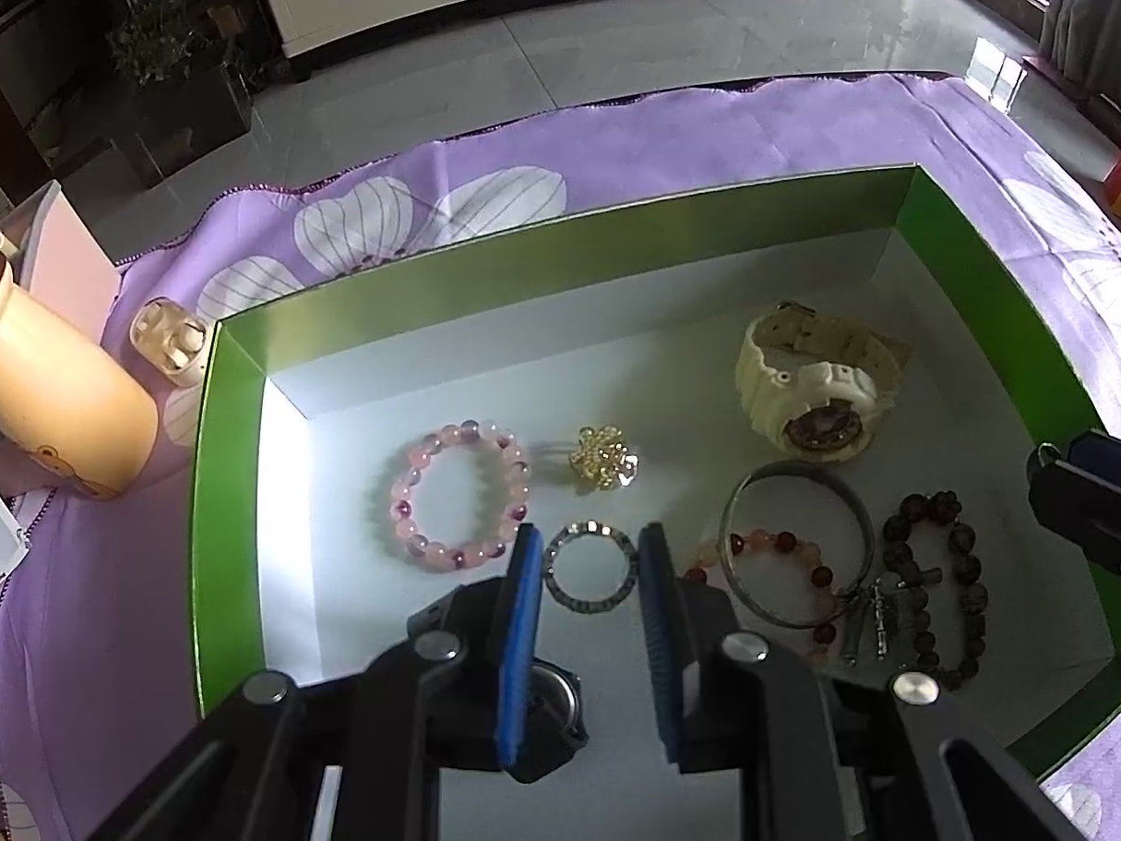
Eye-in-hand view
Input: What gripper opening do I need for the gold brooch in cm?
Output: 2
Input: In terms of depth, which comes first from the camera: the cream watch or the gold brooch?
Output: cream watch
